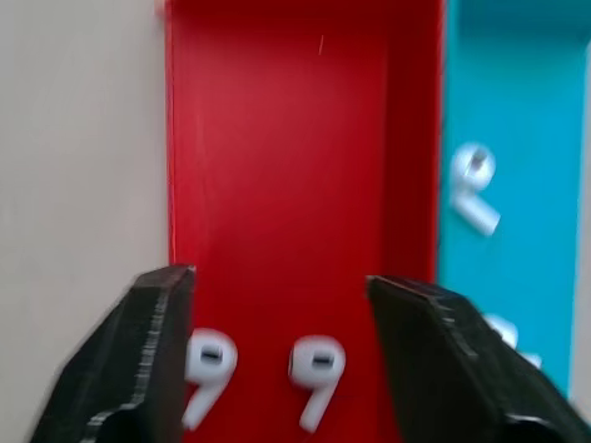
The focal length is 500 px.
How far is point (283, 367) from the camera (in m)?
0.166
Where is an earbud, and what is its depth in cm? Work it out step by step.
Location: (319, 356)
Endpoints: (289, 370), (334, 391)
Size in the image = sqrt((334 - 289)**2 + (391 - 370)**2) = 50 px
True size ~ 1.7 cm
Depth = focal length * true size / size in the image = 500 * 1.7 / 50 = 17.0 cm
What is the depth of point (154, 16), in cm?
14.8
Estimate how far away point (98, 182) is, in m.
0.148
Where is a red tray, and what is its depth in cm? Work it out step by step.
Location: (306, 68)
Endpoints: (171, 228), (436, 234)
Size in the image = sqrt((436 - 171)**2 + (234 - 228)**2) = 265 px
True size ~ 8.5 cm
Depth = focal length * true size / size in the image = 500 * 8.5 / 265 = 16.0 cm
